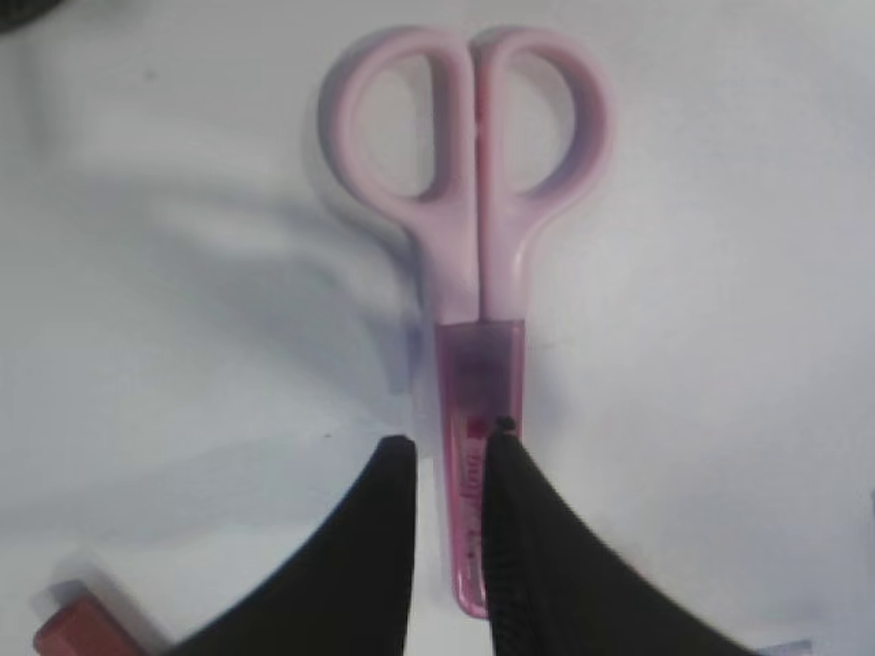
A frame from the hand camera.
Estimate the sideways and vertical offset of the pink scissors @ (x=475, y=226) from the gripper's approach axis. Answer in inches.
right: 0.2 in, then up: 1.6 in
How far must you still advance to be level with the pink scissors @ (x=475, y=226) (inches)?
1.1 in
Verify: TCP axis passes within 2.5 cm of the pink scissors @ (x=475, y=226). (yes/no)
no
